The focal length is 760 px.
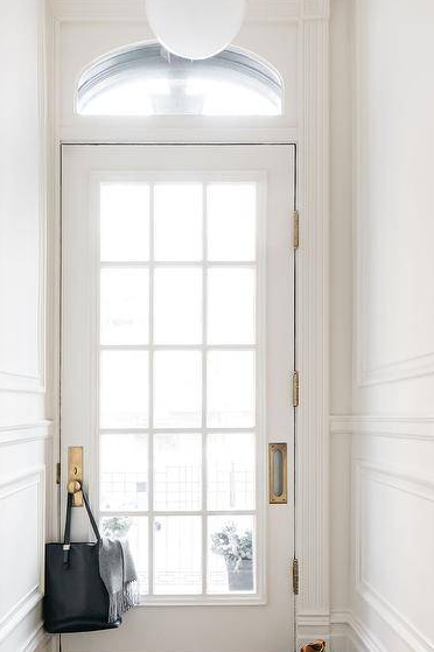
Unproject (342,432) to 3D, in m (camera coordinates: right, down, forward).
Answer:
(0.48, 0.40, 2.90)

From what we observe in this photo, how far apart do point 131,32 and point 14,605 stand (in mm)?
2130

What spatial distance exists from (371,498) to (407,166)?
1.12 m

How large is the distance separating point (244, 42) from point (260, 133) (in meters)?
0.37

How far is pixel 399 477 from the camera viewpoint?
2.29 m

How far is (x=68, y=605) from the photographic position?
2.69 m

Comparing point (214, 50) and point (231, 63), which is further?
point (231, 63)

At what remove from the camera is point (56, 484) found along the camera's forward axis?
2.84m

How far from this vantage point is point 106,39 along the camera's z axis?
2.96 meters

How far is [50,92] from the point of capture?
9.52 ft

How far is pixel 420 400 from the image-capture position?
2.10m

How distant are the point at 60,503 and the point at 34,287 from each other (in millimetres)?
831

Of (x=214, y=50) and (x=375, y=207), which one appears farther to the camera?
(x=375, y=207)

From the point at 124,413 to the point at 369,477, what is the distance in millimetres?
933

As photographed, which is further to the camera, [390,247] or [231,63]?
[231,63]

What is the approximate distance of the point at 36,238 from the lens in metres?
2.66

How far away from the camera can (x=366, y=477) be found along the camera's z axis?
2.69 metres

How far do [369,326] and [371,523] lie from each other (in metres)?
0.68

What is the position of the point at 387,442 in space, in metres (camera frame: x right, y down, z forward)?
(0.54, 0.37, 2.43)

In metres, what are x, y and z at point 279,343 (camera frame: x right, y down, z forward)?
(0.24, 0.07, 2.92)

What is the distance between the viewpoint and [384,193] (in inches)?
99.3
